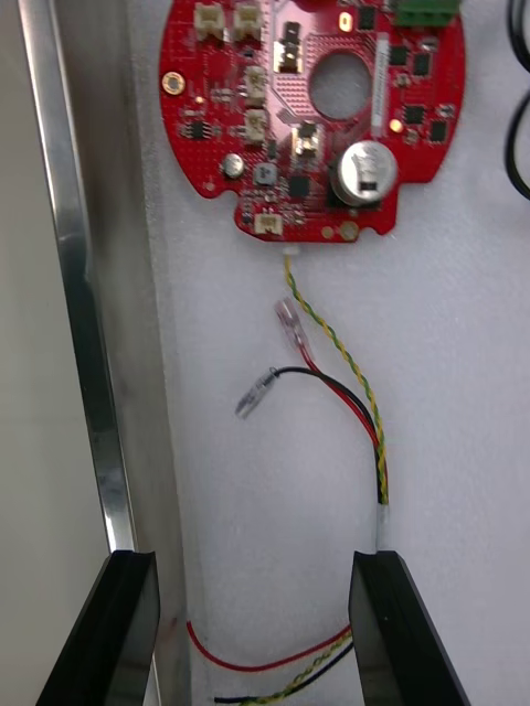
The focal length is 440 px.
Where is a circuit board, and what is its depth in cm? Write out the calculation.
Pixel: (236, 96)
Edges: (165, 121), (456, 121)
Apparent size = 456 - 165 = 291 px
Physical size ≈ 8.8 cm
Depth = focal length * physical size / apparent size = 440 * 8.8 / 291 = 13.3 cm
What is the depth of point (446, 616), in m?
0.170
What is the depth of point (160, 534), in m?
0.168
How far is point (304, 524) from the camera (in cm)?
17.0
